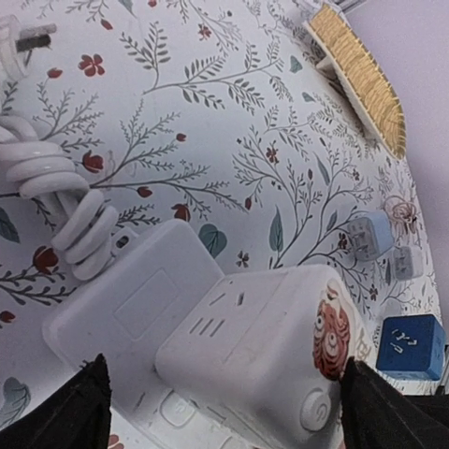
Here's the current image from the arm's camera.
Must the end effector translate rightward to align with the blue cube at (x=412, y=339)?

Yes.

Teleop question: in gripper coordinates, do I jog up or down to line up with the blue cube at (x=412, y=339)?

Down.

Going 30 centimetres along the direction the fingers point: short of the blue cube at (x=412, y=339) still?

No.

